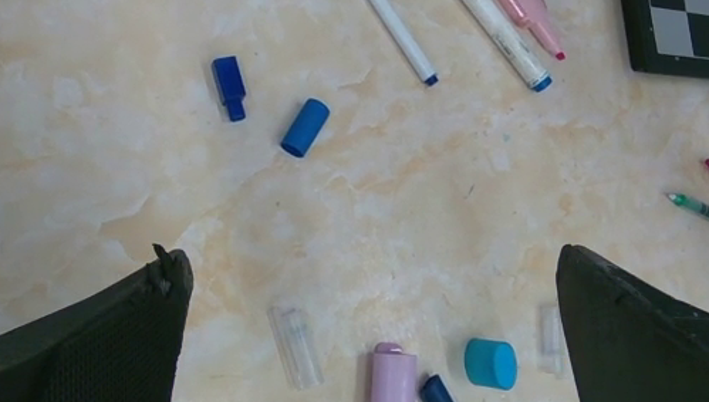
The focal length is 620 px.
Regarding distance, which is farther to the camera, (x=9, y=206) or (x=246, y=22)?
(x=246, y=22)

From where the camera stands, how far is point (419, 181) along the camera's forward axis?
1.206 feet

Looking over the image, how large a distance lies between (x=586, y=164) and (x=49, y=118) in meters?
0.327

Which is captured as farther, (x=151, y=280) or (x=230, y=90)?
(x=230, y=90)

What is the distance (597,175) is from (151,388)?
362 mm

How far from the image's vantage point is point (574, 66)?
42.4 cm

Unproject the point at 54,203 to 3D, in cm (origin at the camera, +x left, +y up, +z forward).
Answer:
(14.4, -0.1, 29.9)

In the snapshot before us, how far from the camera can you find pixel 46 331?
3.82 inches

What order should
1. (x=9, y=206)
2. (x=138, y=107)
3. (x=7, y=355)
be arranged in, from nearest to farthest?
(x=7, y=355), (x=9, y=206), (x=138, y=107)

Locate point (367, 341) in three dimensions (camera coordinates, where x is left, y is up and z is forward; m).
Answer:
(-0.007, -0.077, 0.341)

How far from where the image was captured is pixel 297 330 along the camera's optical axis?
322 millimetres

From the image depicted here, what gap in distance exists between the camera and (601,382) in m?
0.118

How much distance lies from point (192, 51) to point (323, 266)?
137 mm

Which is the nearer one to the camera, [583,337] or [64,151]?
[583,337]

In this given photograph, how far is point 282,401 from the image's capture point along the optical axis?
32.0 centimetres

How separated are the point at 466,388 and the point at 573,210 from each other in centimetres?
13.8

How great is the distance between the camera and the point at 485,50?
0.400 m

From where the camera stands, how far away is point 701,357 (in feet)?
0.268

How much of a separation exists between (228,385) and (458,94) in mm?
219

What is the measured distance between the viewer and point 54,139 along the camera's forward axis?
30.4cm

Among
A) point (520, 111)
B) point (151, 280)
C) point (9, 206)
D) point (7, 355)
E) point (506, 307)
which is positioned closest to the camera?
point (7, 355)

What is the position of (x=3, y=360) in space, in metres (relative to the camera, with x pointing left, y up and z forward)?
(0.048, -0.022, 0.086)
